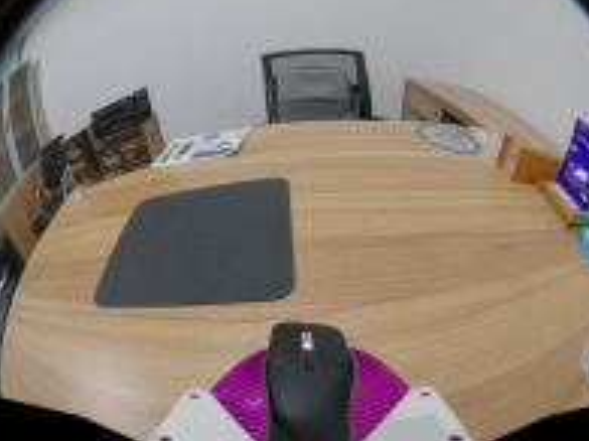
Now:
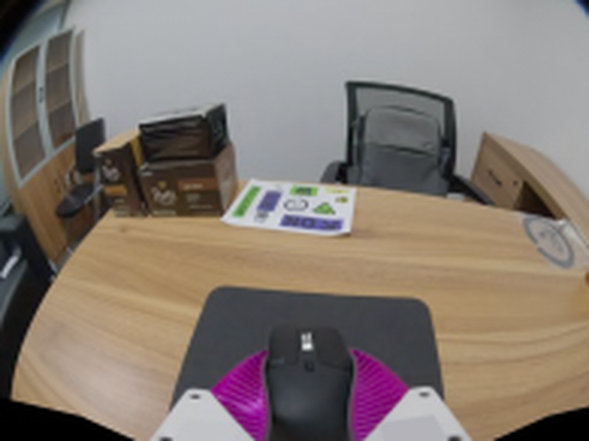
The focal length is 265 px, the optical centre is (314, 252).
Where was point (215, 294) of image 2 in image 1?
[141, 206]
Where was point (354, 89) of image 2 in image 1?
[269, 60]
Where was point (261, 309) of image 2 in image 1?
[166, 204]
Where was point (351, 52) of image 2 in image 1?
[275, 31]
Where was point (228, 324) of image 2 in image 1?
[144, 217]
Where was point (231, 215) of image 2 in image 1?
[157, 162]
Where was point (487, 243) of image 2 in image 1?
[365, 141]
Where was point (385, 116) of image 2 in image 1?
[294, 75]
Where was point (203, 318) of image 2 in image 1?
[130, 219]
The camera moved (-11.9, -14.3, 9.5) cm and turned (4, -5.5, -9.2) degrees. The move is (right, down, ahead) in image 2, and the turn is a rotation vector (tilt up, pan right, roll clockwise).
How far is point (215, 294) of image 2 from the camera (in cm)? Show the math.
In image 1: (141, 206)
Lens distortion: too large to triangulate
Depth: about 29.4 cm
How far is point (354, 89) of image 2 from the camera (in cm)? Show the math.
In image 1: (269, 60)
Lens distortion: too large to triangulate
Depth: about 79.5 cm
